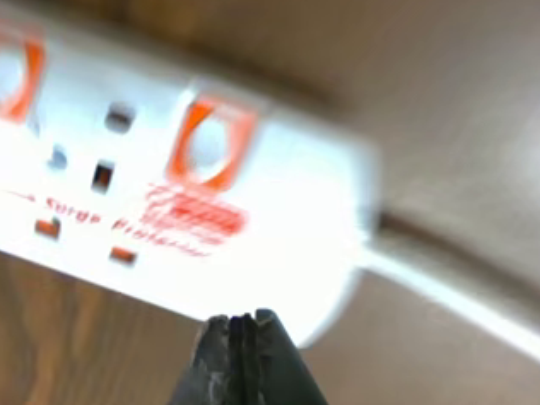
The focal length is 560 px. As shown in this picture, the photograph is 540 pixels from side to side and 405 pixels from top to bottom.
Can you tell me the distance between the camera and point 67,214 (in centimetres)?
14.7

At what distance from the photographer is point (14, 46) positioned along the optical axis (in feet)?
0.44

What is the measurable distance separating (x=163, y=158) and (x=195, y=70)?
1.15 inches

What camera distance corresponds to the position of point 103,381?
21.4cm

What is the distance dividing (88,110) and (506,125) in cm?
11.5

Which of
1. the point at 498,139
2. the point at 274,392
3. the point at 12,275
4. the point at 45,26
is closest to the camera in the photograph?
the point at 274,392

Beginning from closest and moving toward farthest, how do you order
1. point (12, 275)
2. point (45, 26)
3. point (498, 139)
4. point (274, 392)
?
point (274, 392) < point (45, 26) < point (498, 139) < point (12, 275)

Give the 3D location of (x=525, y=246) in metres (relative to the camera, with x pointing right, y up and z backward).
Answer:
(0.079, -0.013, -0.179)

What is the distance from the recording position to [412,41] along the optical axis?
0.492ft

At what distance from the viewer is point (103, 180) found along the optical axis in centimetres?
14.4

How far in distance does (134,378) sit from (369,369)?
88 mm

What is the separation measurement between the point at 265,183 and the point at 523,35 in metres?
0.08

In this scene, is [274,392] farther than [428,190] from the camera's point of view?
No

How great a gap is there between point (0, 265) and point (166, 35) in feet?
0.34

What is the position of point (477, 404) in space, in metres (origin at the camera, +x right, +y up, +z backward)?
(0.074, -0.072, -0.212)

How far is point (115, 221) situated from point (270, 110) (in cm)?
5.2

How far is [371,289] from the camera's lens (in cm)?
18.9

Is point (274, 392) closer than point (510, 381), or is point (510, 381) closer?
point (274, 392)

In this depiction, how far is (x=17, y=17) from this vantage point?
13.7 cm

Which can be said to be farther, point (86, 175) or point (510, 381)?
point (510, 381)

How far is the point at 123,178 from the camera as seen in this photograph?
0.14 meters

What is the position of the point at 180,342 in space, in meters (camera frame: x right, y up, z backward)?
(-0.033, -0.050, -0.203)

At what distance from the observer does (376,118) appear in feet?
0.53
